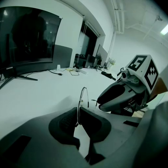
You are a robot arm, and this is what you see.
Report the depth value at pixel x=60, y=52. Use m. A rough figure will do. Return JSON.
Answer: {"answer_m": 0.42}
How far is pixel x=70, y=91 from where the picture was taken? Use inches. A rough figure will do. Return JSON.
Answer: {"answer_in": 11}
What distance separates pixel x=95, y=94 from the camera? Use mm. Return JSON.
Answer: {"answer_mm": 330}
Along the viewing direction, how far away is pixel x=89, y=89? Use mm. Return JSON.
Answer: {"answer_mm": 361}
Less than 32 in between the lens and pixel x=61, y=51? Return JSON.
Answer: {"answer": true}
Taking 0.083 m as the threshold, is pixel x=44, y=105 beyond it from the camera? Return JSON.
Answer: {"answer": true}
